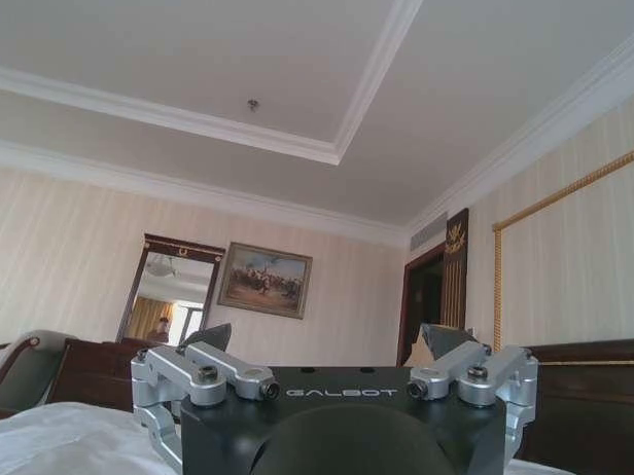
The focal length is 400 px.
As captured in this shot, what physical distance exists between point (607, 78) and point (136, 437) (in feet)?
8.136

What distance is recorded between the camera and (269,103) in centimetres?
277.8

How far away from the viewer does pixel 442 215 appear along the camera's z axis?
345.2 cm

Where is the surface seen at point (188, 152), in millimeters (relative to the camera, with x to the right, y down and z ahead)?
(-1069, -709, 3336)

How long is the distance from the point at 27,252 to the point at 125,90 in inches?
68.85

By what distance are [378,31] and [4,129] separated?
3.254 m

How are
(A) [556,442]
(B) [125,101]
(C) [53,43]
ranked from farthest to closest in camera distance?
(B) [125,101] > (C) [53,43] > (A) [556,442]

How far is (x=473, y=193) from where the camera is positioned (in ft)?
9.877

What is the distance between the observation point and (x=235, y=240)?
383.7 cm

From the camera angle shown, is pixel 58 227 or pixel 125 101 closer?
pixel 125 101

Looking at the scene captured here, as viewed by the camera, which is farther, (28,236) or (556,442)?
(28,236)

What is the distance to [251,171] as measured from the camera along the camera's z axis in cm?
348.0

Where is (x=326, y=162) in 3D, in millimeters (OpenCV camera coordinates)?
(75, -585, 3162)

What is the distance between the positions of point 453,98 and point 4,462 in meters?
2.428

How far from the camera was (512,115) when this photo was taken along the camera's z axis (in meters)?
2.388

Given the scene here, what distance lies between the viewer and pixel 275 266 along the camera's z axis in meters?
3.824

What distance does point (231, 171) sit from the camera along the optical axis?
11.587ft

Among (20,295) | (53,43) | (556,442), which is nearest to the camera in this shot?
(556,442)

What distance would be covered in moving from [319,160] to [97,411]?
2275mm

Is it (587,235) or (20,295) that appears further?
(20,295)

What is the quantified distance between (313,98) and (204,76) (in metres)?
0.723

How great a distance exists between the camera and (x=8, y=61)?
2.712 meters

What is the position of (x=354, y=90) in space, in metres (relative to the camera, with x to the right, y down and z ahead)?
(0.236, -0.926, 2.545)
